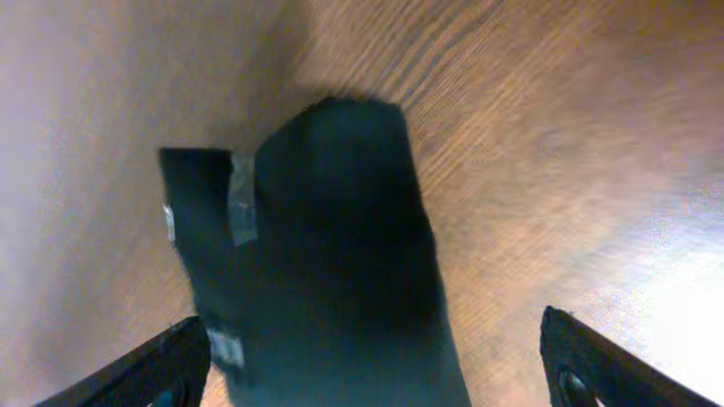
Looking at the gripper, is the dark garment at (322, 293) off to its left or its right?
It's left for the dark garment at (322, 293).
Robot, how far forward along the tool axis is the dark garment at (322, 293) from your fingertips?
It's 4.9cm.
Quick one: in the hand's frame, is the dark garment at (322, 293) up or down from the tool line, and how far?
You'd move 2.5cm down.
